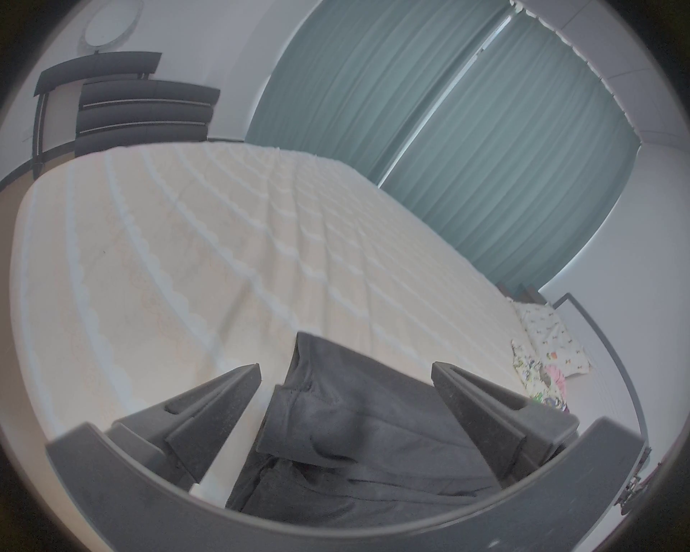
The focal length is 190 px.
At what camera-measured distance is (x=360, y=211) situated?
56.1 centimetres

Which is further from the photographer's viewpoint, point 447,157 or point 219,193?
point 447,157

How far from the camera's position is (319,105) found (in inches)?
48.98

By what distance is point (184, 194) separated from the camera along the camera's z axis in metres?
0.218

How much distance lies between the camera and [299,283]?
0.743ft

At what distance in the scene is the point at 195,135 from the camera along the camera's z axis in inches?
44.90

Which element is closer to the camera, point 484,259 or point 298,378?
point 298,378

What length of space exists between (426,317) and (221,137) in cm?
235.9

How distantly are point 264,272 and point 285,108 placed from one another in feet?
6.456

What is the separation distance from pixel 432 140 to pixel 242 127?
1.865m

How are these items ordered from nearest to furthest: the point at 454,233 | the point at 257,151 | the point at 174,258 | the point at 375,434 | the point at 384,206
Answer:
the point at 375,434 < the point at 174,258 < the point at 257,151 < the point at 384,206 < the point at 454,233

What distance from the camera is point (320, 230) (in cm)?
34.1

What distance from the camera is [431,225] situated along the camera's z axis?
145.6 cm

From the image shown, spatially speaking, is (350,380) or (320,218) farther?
(320,218)

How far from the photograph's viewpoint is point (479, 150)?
1046 millimetres

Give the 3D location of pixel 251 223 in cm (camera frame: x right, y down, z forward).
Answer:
(-13.8, -7.9, 25.5)

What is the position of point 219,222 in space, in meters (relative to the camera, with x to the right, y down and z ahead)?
(-0.171, -0.074, 0.223)

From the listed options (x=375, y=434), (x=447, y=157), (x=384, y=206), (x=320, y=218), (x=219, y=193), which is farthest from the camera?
(x=447, y=157)

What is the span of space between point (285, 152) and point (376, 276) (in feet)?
2.069

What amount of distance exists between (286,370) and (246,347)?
0.040 meters

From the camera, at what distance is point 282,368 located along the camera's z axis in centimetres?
14.8

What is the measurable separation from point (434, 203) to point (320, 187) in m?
1.200

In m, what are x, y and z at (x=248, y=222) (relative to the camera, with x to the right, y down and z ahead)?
(-0.142, -0.079, 0.253)
